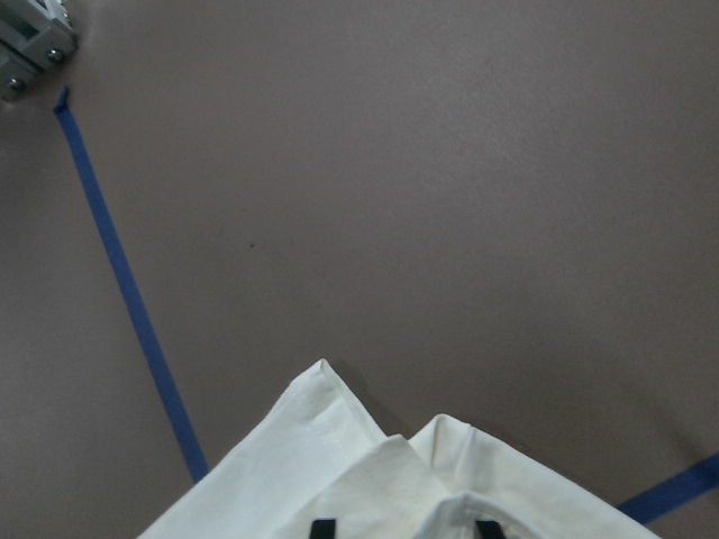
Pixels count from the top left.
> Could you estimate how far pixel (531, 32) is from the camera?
The distance from the camera to pixel (531, 32) is 10.3 inches.
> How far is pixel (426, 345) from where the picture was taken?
The camera is separated from pixel (426, 345) by 9.3 inches.
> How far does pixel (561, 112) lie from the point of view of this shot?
In camera coordinates, pixel (561, 112) has a depth of 9.7 inches.
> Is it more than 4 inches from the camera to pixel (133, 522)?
Yes.
